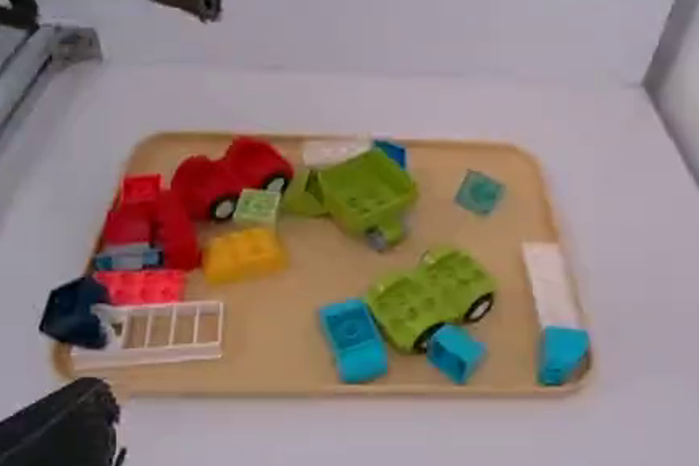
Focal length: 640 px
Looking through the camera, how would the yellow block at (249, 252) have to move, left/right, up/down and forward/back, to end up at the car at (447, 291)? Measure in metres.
0.152 right, 0.027 down and 0.012 back
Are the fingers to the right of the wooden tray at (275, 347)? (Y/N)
Y
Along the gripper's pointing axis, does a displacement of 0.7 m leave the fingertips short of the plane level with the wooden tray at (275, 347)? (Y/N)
N
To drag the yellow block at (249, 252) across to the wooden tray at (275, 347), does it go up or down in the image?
down
